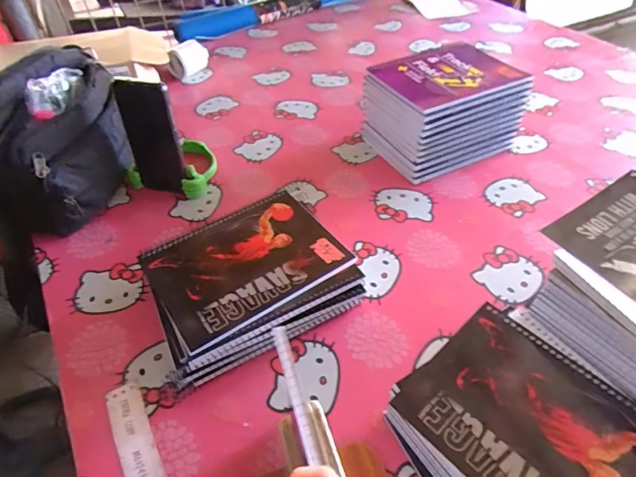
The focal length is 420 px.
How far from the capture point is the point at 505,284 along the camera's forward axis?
0.505 metres

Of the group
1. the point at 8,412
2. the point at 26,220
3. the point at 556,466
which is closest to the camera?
the point at 556,466

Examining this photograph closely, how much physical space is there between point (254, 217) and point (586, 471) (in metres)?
0.395

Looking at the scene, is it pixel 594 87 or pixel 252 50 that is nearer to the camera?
pixel 594 87

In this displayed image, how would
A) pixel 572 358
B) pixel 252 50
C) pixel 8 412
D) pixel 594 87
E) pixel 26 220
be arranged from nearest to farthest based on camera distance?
pixel 572 358
pixel 26 220
pixel 594 87
pixel 252 50
pixel 8 412

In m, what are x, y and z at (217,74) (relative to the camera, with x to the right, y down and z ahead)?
(-0.214, -0.349, 0.902)

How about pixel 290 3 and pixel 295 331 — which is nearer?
pixel 295 331

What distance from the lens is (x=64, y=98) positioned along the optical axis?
1.852 ft

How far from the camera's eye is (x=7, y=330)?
2.335 feet

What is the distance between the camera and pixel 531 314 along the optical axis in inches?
15.80

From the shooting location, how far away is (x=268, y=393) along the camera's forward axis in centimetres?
42.0

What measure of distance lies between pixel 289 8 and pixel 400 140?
26.77 inches

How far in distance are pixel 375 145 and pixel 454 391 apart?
456 millimetres

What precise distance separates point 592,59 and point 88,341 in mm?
1079

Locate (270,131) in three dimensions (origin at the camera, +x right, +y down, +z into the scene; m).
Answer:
(-0.084, -0.188, 0.747)

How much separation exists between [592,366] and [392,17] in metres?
1.008

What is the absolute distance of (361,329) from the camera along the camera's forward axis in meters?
0.466

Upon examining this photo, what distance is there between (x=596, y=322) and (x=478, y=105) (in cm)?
35.3

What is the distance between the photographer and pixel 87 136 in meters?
0.540

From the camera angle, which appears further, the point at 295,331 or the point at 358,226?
the point at 358,226

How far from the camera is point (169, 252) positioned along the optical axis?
1.586 ft

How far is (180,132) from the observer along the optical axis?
751 mm

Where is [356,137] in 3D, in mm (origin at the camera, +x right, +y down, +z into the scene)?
(65, -171, 723)
